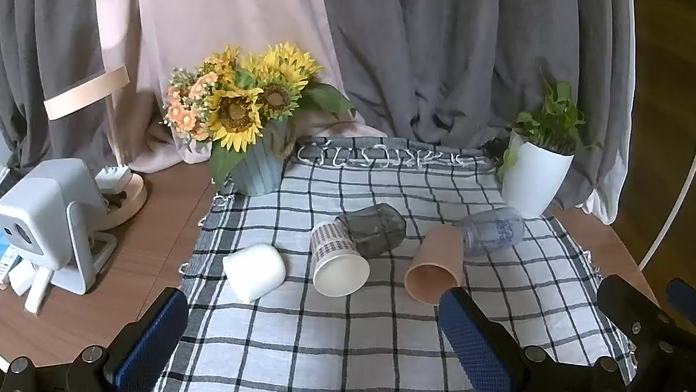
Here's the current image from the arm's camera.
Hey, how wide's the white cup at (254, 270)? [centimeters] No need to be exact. About 7 cm, judging by the image.
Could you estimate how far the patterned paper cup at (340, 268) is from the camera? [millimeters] The patterned paper cup at (340, 268) sits about 372 mm away.
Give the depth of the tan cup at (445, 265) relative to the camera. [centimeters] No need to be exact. About 34 cm.
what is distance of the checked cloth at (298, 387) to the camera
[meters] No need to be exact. Depth: 0.29 m.
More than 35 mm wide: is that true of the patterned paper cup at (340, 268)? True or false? true
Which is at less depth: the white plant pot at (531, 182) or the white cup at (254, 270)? The white cup is nearer.
